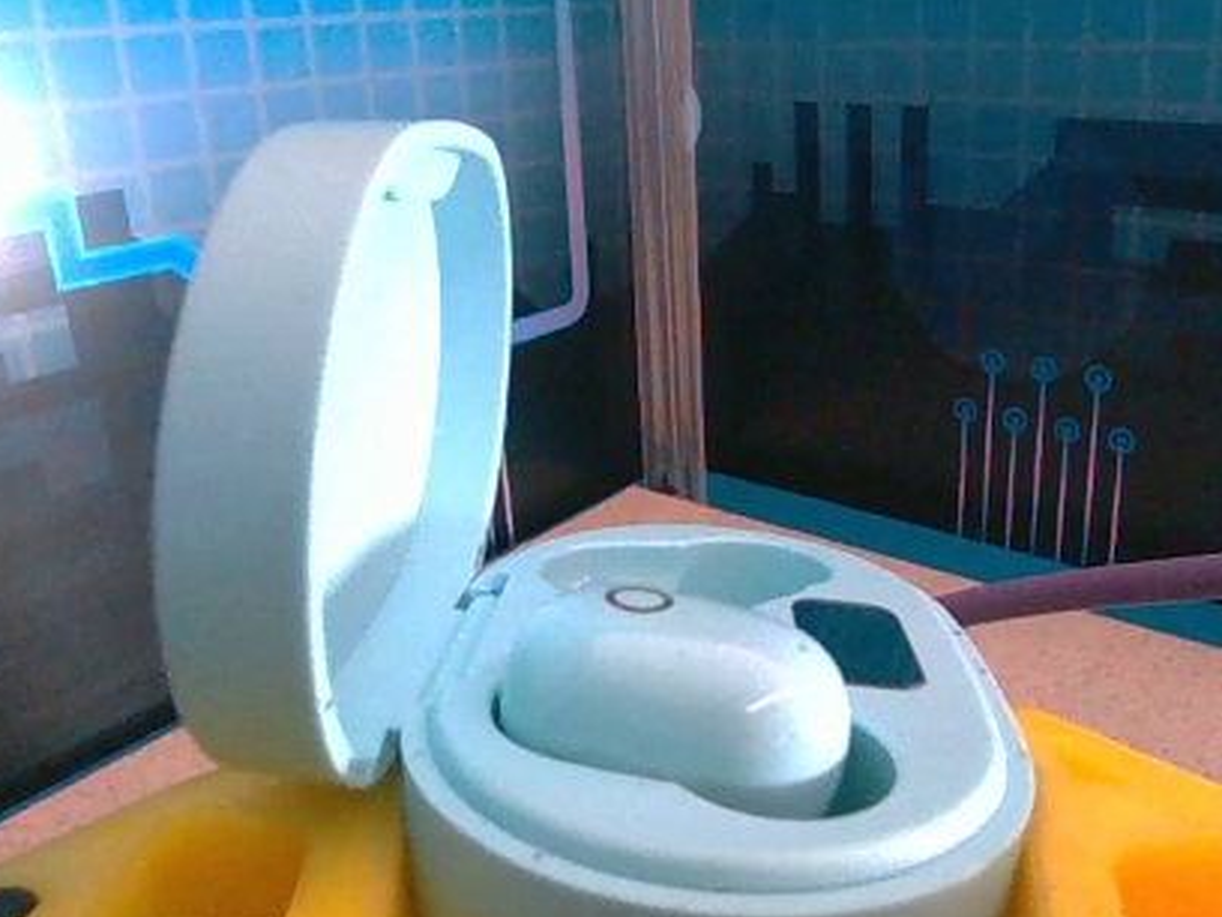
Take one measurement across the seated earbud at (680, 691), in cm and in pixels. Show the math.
True span ≈ 2.1 cm
Endpoints: (515, 645), (849, 740)
Apparent span = sqrt((849 - 515)^2 + (740 - 645)^2) = 347 px
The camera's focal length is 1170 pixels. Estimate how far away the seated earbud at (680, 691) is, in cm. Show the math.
Depth = focal length * true span / apparent span = 1170 * 2.1 / 347 = 7.1 cm
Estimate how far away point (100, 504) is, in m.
0.62
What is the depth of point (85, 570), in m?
0.62
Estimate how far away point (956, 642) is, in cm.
8.4
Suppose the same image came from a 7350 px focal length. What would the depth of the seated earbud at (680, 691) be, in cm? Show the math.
Depth = focal length * true span / apparent span = 7350 * 2.1 / 347 = 44.5 cm
